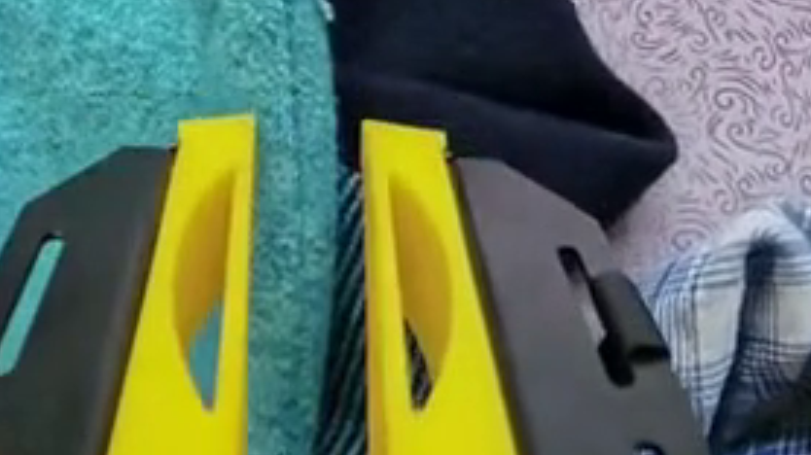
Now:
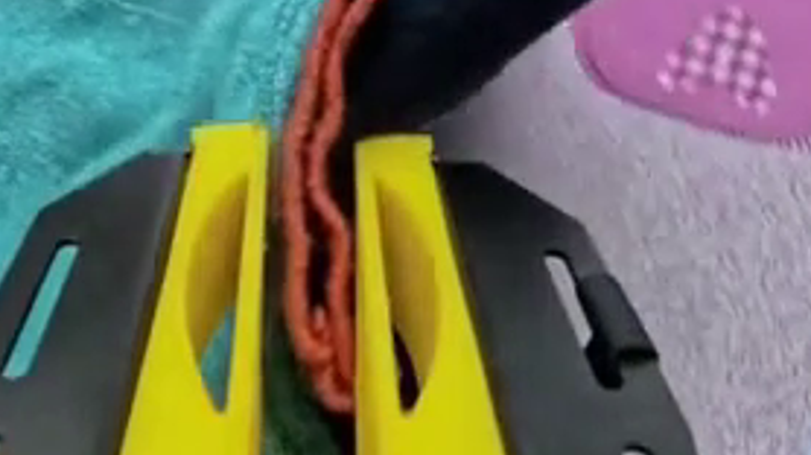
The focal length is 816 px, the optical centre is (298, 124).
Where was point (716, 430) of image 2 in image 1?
hidden
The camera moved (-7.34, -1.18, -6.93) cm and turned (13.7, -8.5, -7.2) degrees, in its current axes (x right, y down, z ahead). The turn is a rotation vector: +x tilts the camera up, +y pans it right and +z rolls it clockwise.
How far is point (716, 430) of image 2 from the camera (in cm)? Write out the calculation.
In image 1: hidden, so can't triangulate
Depth ≈ 24.0 cm
